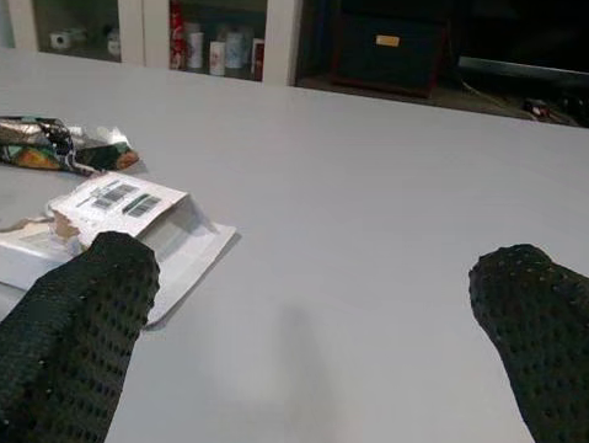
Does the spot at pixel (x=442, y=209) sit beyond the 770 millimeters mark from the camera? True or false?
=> False
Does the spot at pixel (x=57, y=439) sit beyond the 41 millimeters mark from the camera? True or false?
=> True
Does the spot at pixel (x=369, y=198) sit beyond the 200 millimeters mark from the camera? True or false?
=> True
